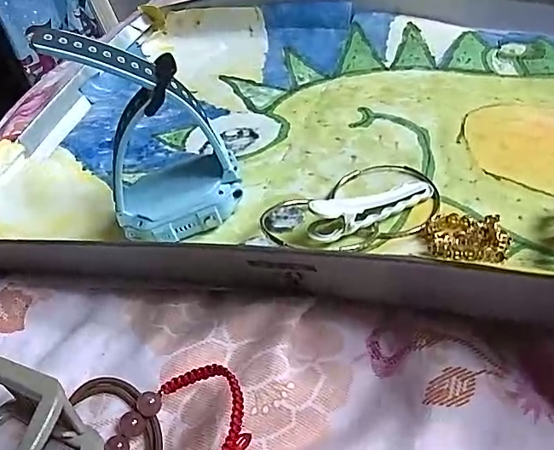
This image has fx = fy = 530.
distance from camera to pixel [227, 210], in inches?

8.8 inches

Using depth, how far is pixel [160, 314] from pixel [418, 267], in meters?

0.099 meters

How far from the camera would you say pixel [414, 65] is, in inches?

11.6 inches

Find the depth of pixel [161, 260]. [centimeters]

19.0 centimeters

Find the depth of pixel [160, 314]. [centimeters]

19.4 centimeters

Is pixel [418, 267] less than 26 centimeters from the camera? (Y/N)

Y

